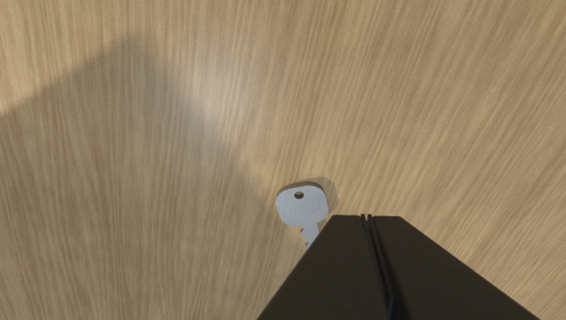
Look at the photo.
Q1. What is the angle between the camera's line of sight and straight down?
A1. 33°

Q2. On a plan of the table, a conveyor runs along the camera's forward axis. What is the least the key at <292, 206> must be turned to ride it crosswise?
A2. 77°

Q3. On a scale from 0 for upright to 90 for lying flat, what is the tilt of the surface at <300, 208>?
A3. 90°

